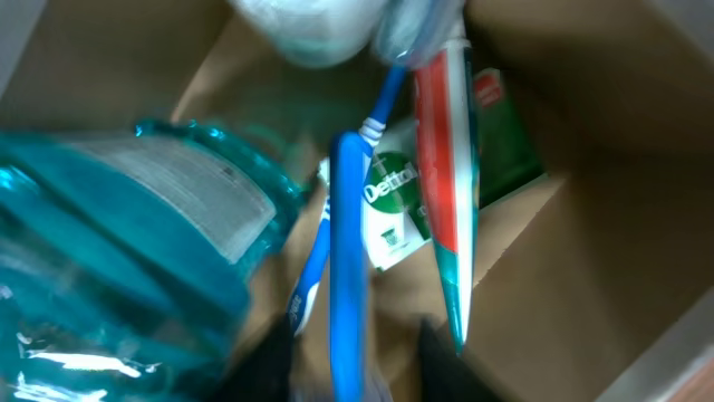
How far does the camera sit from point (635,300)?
approximately 11.6 centimetres
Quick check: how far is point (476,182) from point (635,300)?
approximately 6.3 centimetres
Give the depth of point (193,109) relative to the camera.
approximately 17.6 centimetres
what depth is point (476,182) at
approximately 13.4 centimetres
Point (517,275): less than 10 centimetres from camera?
no
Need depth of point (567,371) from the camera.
approximately 12.1 centimetres
